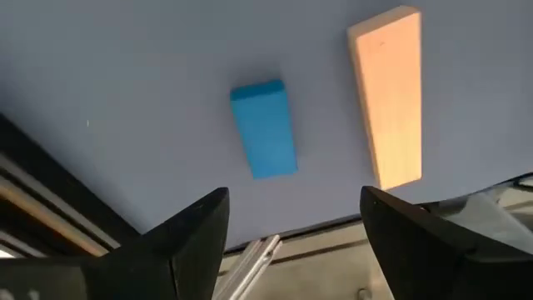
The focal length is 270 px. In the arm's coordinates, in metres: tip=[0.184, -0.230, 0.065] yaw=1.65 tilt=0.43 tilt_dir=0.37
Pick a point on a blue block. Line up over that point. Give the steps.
Blue block: pixel (265, 128)
Spot straight below the gripper: (275, 125)
Error right in the image ≈ -0.005 m
Error up in the image ≈ -0.002 m
Image right, in the arm's axes = (cos(yaw), sin(yaw)) = (cos(1.65), sin(1.65)) = (-0.079, 0.997)
Image up, in the arm's axes = (-sin(yaw), cos(yaw)) = (-0.997, -0.079)
Move = error right · image right + error up · image up = -0.005 · (-0.079, 0.997) + (-0.002) · (-0.997, -0.079) = (0.002, -0.005) m
Target = tip + move = (0.184, -0.230) + (0.002, -0.005) = (0.186, -0.235) m
Length of the move = √(0.002² + (-0.005)²) = 0.005 m
Lined up to begin with (within 0.02 m)? 0.005 < 0.02, so yes
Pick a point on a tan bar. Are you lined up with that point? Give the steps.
Tan bar: pixel (391, 96)
Spot straight below the gripper: (275, 125)
Error right in the image ≈ 0.060 m
Error up in the image ≈ 0.014 m
Image right, in the arm's axes = (cos(yaw), sin(yaw)) = (cos(1.65), sin(1.65)) = (-0.079, 0.997)
Image up, in the arm's axes = (-sin(yaw), cos(yaw)) = (-0.997, -0.079)
Move = error right · image right + error up · image up = 0.060 · (-0.079, 0.997) + 0.014 · (-0.997, -0.079) = (-0.019, 0.059) m
Target = tip + move = (0.184, -0.230) + (-0.019, 0.059) = (0.165, -0.171) m
Length of the move = √((-0.019)² + 0.059²) = 0.062 m
Lined up (within 0.02 m)? 0.062 ≥ 0.02, so no
